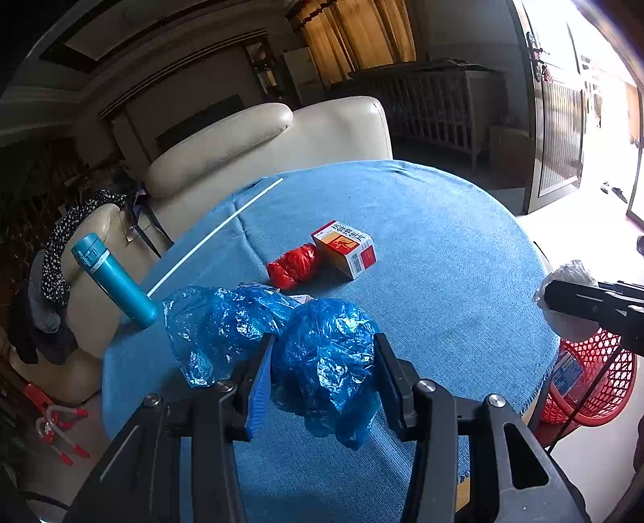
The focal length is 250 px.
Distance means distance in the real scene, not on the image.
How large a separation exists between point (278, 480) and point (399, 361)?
7.67 inches

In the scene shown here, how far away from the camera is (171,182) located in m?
0.610

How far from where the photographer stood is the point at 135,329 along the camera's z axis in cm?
41.3

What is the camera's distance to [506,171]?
1391 millimetres

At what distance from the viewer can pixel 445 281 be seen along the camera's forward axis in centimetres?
28.4

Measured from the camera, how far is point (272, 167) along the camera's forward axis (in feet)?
2.436

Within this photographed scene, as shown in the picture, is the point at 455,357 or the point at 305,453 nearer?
the point at 305,453

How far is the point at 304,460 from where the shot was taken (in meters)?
0.186

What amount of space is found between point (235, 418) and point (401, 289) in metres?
0.268

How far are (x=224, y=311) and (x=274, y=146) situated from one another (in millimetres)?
739

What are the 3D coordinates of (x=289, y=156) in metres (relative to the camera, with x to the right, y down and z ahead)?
(-0.106, -0.390, 0.739)

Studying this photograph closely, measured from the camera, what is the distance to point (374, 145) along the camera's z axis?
0.807 metres

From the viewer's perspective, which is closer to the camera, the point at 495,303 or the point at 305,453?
the point at 305,453

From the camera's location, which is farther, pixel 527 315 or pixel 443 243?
pixel 443 243

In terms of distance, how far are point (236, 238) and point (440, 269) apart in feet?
1.380

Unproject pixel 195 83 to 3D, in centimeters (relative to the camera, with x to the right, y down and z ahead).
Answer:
(-222.9, -339.8, 291.7)

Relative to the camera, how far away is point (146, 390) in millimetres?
290

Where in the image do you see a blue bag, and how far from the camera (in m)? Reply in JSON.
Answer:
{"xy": [326, 357], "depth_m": 0.096}
